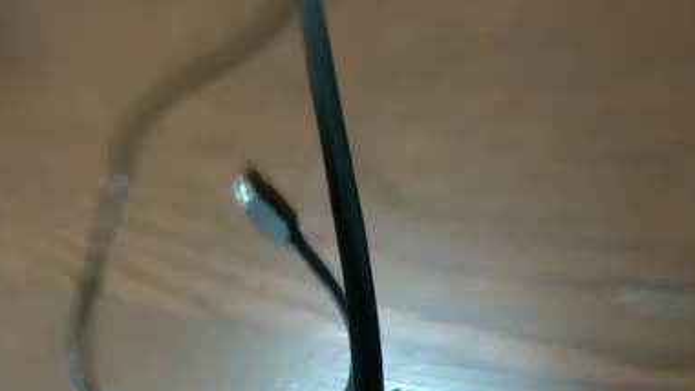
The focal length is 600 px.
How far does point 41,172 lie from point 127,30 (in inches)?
4.14

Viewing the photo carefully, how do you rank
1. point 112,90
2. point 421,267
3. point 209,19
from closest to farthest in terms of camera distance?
point 421,267, point 209,19, point 112,90

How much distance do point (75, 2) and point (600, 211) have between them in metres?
0.304

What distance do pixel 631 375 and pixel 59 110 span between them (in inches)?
13.46

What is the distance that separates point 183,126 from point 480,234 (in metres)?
0.170

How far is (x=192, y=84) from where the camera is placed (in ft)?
1.072

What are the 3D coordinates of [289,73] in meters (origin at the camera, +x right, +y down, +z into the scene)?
(-0.029, -0.061, 0.308)

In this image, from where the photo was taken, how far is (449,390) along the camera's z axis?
292mm

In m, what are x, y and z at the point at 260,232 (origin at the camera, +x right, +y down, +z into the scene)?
(-0.046, 0.021, 0.320)

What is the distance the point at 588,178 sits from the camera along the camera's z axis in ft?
0.867

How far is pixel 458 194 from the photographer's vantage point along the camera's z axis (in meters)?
0.284

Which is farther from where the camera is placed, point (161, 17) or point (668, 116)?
point (161, 17)

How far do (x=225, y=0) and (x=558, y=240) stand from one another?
0.676 feet

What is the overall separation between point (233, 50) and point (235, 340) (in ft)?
0.519

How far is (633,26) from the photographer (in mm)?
254

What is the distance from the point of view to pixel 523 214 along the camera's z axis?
27.4 centimetres

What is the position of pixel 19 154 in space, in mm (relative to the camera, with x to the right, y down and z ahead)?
(-202, -25, 370)

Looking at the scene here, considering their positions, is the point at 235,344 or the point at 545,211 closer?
the point at 545,211

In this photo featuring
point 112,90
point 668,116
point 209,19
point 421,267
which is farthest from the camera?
point 112,90

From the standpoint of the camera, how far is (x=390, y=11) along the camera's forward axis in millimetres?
288

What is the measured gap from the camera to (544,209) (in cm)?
27.1

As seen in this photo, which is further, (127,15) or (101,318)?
(101,318)

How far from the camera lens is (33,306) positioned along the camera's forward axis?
1.237 feet
